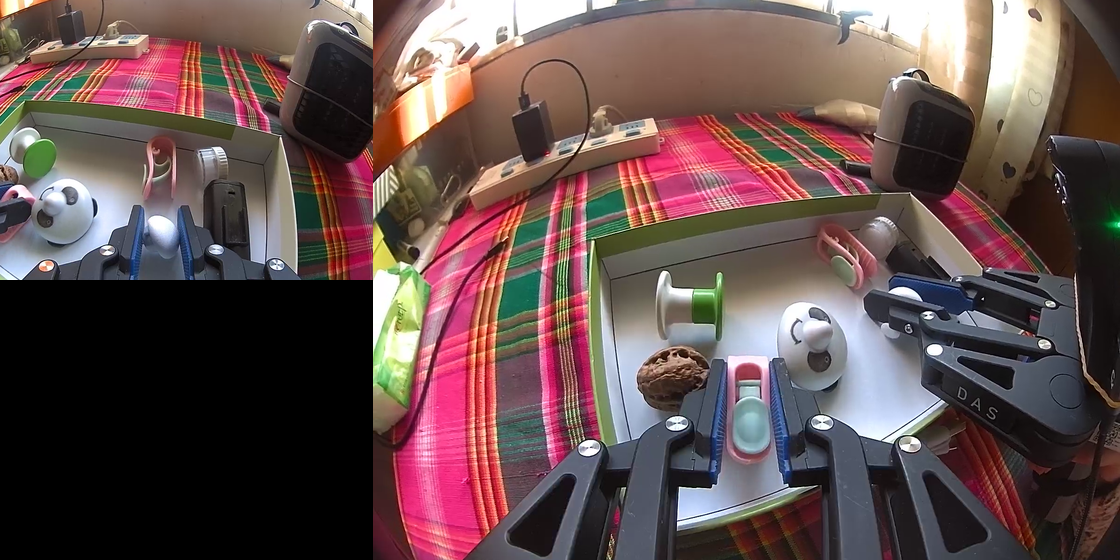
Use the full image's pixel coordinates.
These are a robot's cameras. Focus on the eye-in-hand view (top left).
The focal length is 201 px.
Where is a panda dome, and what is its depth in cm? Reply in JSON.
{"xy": [64, 210], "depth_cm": 10.9}
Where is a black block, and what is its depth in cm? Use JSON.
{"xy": [225, 213], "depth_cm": 10.7}
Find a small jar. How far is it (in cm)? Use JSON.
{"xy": [210, 161], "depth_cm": 12.6}
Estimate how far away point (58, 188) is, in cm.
11.6
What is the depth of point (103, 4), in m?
0.37
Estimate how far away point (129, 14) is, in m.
0.40
